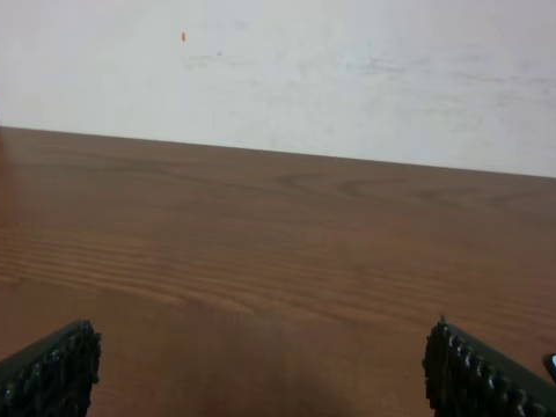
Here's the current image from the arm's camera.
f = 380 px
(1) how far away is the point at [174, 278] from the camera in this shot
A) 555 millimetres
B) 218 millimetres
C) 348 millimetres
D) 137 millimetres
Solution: C
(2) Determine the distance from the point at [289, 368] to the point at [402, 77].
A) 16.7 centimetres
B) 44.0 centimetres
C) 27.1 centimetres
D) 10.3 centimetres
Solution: B
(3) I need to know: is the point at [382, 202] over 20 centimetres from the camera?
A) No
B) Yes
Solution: B
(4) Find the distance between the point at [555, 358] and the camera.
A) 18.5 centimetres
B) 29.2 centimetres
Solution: B
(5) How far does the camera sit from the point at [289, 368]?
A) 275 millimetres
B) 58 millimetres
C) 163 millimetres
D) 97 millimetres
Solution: A
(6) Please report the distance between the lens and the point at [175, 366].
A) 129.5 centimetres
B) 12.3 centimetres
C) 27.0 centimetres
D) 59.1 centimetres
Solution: C
